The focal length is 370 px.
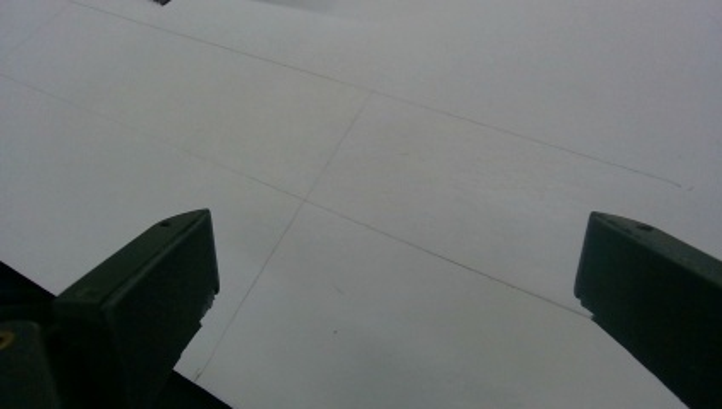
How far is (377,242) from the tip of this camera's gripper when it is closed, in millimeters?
92

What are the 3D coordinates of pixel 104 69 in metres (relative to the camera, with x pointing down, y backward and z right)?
(-0.106, -0.288, -0.201)

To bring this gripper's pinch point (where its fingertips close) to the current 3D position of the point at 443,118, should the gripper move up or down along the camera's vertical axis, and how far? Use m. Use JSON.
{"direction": "up", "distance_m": 0.061}

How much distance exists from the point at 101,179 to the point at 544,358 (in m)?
0.276

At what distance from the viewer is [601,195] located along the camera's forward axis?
204mm

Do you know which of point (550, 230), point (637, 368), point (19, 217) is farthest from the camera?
point (19, 217)

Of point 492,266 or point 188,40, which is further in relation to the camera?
point 188,40

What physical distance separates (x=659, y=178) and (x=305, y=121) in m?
0.212

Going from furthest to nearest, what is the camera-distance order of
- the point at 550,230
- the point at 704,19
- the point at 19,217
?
the point at 704,19
the point at 19,217
the point at 550,230

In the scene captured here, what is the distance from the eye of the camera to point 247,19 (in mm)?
302

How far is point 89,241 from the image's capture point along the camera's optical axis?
8.61 inches

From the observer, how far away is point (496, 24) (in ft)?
0.903

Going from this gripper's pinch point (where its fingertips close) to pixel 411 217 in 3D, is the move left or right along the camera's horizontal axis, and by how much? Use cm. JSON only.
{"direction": "right", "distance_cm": 2.0}

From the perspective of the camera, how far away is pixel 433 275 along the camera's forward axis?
0.629 feet

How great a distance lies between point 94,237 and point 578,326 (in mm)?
268

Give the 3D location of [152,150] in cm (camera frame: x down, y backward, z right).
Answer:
(-3.6, -24.7, -13.9)

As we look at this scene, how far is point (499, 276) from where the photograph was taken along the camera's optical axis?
0.617ft

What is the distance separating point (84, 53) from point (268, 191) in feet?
0.716

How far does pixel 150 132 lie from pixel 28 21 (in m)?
0.200

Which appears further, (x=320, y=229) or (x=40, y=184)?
(x=40, y=184)

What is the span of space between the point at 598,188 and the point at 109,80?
1.132ft

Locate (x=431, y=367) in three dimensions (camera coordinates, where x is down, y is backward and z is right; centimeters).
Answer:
(7.6, -17.1, 3.3)

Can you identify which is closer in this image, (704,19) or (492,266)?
(492,266)

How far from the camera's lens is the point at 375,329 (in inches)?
7.15

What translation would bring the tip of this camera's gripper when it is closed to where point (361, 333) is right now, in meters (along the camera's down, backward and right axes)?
(0.057, -0.069, -0.008)

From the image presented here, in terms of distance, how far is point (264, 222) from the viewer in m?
0.214

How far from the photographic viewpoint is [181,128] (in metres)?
0.253
